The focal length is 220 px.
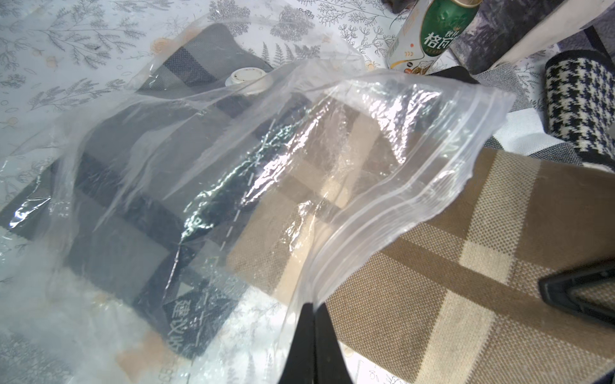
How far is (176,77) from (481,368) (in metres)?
0.413

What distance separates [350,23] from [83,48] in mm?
369

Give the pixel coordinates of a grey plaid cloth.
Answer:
(133, 199)

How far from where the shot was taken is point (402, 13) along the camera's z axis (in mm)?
373

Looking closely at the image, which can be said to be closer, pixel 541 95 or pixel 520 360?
pixel 520 360

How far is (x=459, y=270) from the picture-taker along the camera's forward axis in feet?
0.562

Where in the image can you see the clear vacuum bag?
(233, 149)

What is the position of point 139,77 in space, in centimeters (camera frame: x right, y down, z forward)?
(-21.5, -13.4, 27.3)

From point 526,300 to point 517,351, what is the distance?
0.033m

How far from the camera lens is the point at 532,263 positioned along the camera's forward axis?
0.504 feet

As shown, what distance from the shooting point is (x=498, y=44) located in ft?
1.102

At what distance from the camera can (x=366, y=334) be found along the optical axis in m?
0.188

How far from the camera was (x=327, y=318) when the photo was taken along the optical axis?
8.2 cm

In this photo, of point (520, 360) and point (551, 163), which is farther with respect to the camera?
point (551, 163)

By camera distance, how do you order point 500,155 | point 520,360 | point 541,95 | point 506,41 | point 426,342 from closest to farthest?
1. point 520,360
2. point 426,342
3. point 500,155
4. point 506,41
5. point 541,95

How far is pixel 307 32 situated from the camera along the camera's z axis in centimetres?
33.2

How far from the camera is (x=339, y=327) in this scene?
195 millimetres

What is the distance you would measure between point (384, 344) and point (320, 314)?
0.453 feet

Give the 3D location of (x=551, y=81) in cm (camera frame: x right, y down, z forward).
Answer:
(41.9, -17.7, 37.2)
